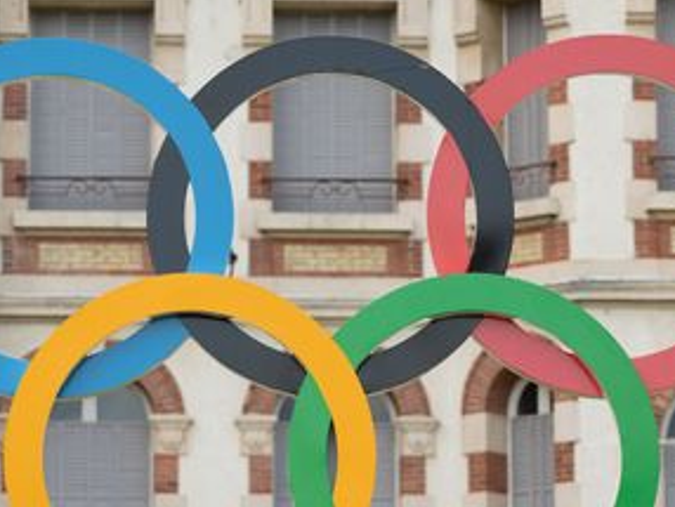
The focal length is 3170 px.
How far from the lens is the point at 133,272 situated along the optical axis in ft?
92.3

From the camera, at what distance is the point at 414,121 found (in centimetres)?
2831

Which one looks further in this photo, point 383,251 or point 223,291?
point 383,251

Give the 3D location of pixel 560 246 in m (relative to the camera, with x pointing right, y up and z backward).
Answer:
(1.92, 0.06, -27.38)

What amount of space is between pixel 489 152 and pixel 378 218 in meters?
9.77

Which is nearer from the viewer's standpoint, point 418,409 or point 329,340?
point 329,340

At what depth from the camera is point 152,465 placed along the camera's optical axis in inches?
1092

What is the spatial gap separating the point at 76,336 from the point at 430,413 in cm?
1006

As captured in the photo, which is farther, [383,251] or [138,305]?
[383,251]

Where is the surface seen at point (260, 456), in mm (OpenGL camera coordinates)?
(-671, -1776, -27679)

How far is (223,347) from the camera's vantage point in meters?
17.9

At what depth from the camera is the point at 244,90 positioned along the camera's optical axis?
726 inches

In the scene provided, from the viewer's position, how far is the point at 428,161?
93.1 ft

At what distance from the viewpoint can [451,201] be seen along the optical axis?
18.3 meters

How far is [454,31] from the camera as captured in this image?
28350 millimetres

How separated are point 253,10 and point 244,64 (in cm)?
986

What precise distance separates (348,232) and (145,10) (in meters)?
2.77

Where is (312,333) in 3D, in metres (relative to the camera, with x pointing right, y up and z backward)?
(-0.14, -0.45, -17.73)

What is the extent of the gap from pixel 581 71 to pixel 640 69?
1.13 ft

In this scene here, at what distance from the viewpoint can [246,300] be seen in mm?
17882

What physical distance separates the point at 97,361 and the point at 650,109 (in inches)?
407
